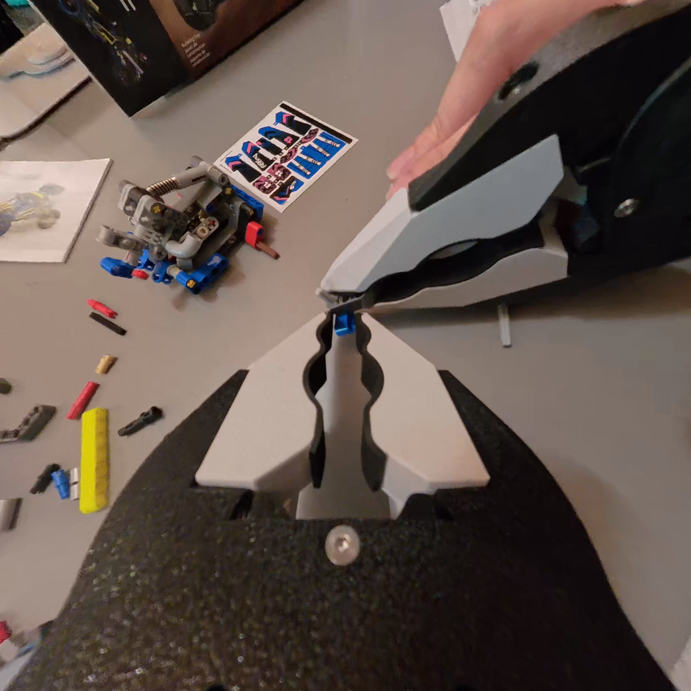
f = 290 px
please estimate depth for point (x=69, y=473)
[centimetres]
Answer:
16.5 cm.
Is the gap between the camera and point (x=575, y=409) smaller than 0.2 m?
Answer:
Yes
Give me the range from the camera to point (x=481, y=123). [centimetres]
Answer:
It's roughly 7.8 cm from the lens.
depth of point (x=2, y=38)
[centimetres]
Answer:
I'd say 101.5 cm.
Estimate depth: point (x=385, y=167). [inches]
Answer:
7.8 in or so.
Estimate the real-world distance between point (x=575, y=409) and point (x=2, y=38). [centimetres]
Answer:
I'd say 192.5 cm.
